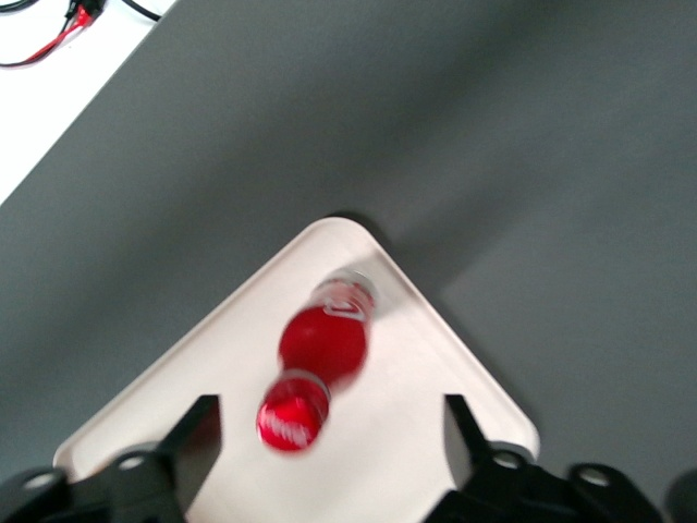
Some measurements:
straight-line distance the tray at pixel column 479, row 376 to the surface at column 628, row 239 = 15.7 cm.
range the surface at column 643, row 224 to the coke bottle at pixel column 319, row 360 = 27.3 cm.
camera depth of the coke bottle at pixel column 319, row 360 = 20.6 cm.
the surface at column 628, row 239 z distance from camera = 31.9 cm.
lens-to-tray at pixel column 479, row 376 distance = 34.3 cm.
